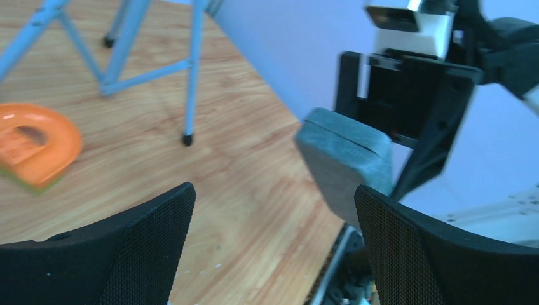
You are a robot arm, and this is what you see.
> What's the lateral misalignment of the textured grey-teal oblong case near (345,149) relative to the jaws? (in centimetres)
right by 4.8cm
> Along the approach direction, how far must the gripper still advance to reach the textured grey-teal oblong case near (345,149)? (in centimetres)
4.2cm
